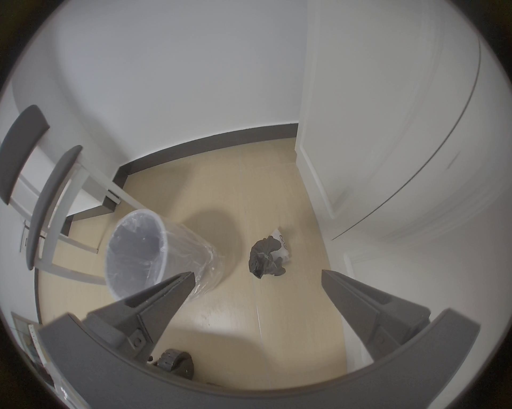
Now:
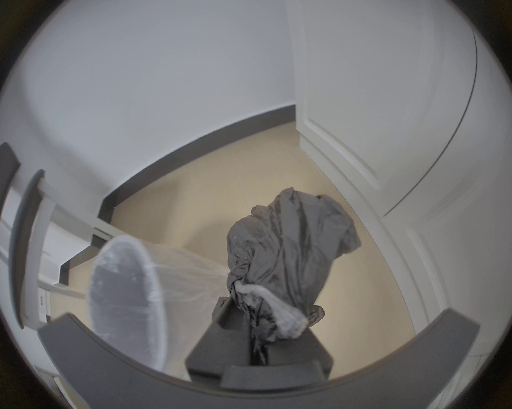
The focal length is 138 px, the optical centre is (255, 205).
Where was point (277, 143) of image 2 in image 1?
[278, 155]
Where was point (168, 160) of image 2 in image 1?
[184, 147]
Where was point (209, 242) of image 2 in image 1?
[203, 224]
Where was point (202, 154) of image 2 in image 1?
[214, 148]
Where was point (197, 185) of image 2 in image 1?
[203, 175]
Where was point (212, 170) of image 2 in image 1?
[219, 166]
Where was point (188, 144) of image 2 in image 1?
[204, 138]
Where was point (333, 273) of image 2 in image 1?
[286, 270]
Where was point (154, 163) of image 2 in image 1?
[171, 147]
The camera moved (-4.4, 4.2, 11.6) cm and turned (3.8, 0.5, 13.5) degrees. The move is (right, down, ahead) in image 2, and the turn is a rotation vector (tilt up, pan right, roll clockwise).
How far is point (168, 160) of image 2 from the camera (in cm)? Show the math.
Match in image 1: (184, 147)
Lens distortion: too large to triangulate
Depth by eye ≈ 57.5 cm
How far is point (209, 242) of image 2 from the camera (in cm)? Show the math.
Match in image 1: (203, 224)
Lens distortion: small
With the camera's turn undone = (203, 224) rotated by (-3.8, -0.5, -13.5) degrees = (208, 245)
Shift in y = 245 − 242 = 3 px, too small to triangulate
Depth by eye ≈ 39.6 cm
